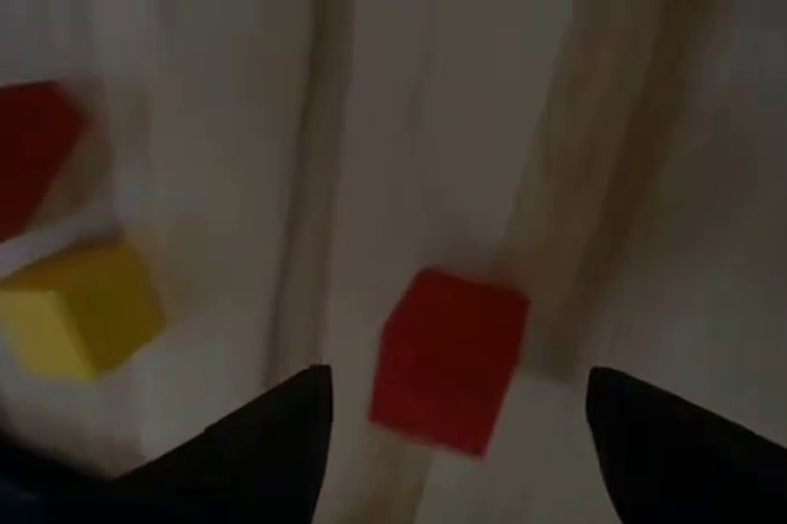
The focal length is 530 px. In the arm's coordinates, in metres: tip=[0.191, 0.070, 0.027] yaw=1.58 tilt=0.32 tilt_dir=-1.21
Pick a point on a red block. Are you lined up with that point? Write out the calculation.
Red block: pixel (450, 348)
Spot straight below the gripper: (473, 380)
Offset right in the picture ≈ -0.007 m
Offset up in the picture ≈ 0.005 m
Picture right, in the arm's axes = (cos(yaw), sin(yaw)) = (cos(1.58), sin(1.58)) = (-0.009, 1.000)
Picture up, in the arm's axes = (-sin(yaw), cos(yaw)) = (-1.000, -0.009)
Move = offset right × picture right + offset up × picture up = -0.007 × (-0.009, 1.000) + 0.005 × (-1.000, -0.009) = (-0.005, -0.007) m
Target = tip + move = (0.191, 0.070) + (-0.005, -0.007) = (0.186, 0.063) m
Length of the move = √((-0.005)² + (-0.007)²) = 0.009 m
Lined up (within 0.02 m)? 0.009 < 0.02, so yes
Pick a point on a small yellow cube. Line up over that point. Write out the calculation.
Small yellow cube: pixel (73, 307)
Spot straight below the gripper: (473, 380)
Offset right in the picture ≈ -0.118 m
Offset up in the picture ≈ -0.001 m
Picture right, in the arm's axes = (cos(yaw), sin(yaw)) = (cos(1.58), sin(1.58)) = (-0.009, 1.000)
Picture up, in the arm's axes = (-sin(yaw), cos(yaw)) = (-1.000, -0.009)
Move = offset right × picture right + offset up × picture up = -0.118 × (-0.009, 1.000) + (-0.001) × (-1.000, -0.009) = (0.002, -0.118) m
Target = tip + move = (0.191, 0.070) + (0.002, -0.118) = (0.193, -0.048) m
Length of the move = √(0.002² + (-0.118)²) = 0.118 m
Lined up before the move (within 0.02 m)? 0.118 ≥ 0.02, so no
